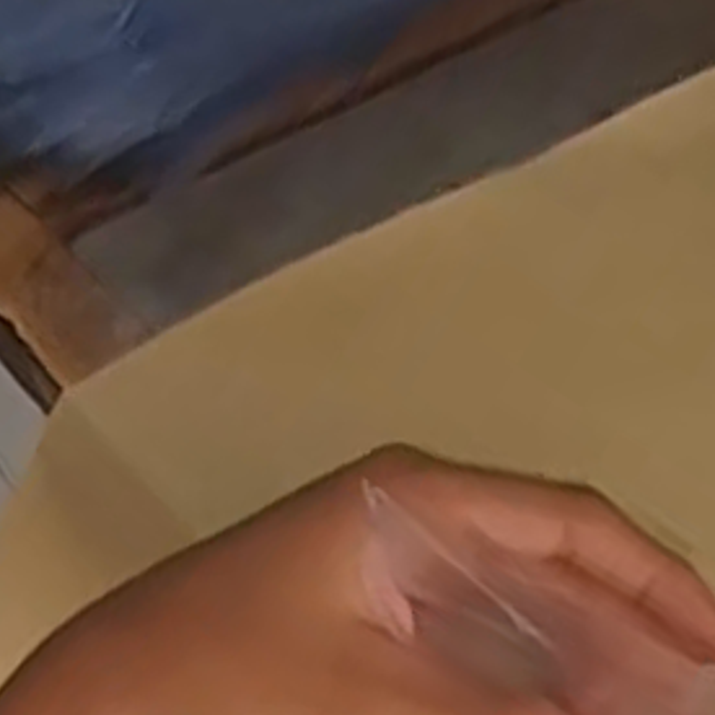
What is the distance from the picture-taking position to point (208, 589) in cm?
34.2

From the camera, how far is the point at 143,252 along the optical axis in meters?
0.496

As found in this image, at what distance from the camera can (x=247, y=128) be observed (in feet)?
1.786

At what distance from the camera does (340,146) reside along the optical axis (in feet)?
1.812

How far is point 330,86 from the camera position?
21.99 inches

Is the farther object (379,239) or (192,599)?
(379,239)

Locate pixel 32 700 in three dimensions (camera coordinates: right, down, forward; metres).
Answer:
(-0.073, 0.077, 0.341)

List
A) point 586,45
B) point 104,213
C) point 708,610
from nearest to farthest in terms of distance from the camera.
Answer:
point 708,610, point 104,213, point 586,45

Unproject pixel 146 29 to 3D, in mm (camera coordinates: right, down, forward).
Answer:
(-71, -110, 499)

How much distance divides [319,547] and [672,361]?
162mm

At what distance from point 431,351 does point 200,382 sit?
7.1 cm

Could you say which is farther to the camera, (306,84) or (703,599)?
(306,84)

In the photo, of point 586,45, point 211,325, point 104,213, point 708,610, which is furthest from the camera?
point 586,45

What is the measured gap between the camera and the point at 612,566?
325 millimetres

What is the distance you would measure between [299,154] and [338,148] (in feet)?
0.048

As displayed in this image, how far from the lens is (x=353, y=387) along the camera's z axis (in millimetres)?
460

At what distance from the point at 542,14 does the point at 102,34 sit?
0.195 meters

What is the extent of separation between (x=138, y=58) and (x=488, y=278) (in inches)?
5.53

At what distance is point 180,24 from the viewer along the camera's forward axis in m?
0.506

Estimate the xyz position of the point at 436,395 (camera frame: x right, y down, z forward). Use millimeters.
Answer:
(24, 11, 458)

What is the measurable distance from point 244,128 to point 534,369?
15.3cm

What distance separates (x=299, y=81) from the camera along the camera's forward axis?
0.549 meters

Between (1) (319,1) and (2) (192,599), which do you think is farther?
(1) (319,1)
